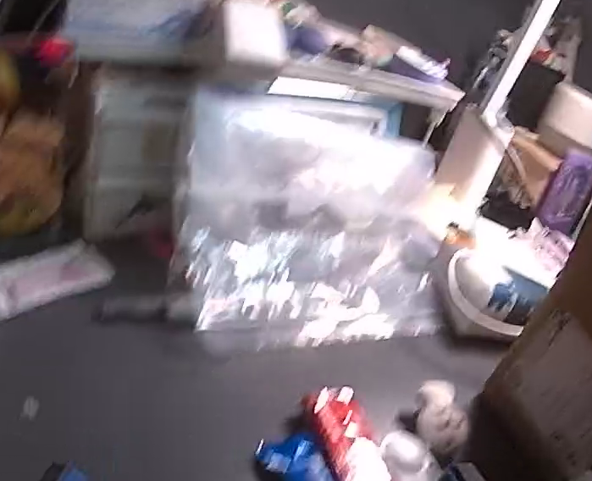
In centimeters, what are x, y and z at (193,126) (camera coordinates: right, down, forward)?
(-6.4, -7.4, 32.1)

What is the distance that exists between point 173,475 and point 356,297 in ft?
0.638

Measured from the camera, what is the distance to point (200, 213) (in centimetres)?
32.5

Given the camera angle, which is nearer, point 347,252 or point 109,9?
point 109,9

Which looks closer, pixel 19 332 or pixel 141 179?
pixel 19 332

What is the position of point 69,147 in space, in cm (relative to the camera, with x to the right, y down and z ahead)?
(-15.4, -6.9, 33.2)

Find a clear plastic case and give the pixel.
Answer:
(307, 231)

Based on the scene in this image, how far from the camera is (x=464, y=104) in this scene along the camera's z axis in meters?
0.538

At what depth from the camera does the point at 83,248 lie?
0.363m

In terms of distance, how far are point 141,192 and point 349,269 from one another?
0.165 metres

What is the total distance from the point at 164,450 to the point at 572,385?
0.807ft

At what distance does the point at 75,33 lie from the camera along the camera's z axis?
0.301 m

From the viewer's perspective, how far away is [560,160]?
2.070ft

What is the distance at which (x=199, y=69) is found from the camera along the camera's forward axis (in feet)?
1.119

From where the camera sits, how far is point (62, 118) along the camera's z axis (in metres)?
0.318

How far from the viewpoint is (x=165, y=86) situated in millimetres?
340

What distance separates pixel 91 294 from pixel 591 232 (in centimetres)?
31.7

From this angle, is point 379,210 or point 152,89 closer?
point 152,89
